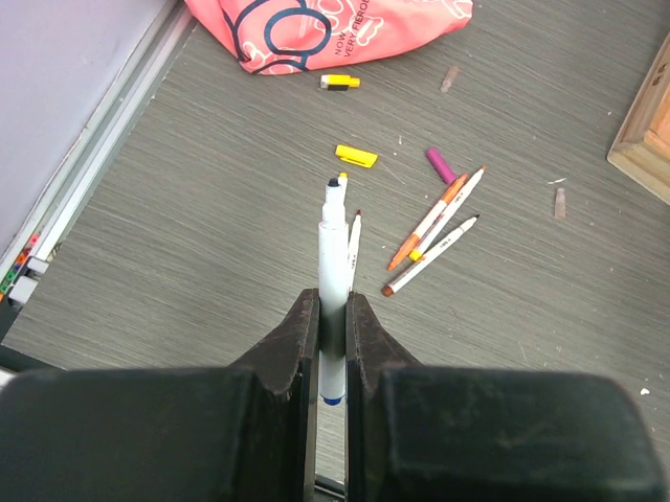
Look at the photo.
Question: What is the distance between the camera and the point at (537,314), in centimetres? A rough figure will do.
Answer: Roughly 42cm

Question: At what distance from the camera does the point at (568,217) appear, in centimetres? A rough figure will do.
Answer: Roughly 45cm

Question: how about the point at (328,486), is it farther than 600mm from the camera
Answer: No

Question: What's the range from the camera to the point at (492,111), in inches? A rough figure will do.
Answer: Roughly 18in

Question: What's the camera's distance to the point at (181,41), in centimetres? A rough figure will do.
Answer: Roughly 42cm

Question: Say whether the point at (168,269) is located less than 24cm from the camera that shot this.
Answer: No

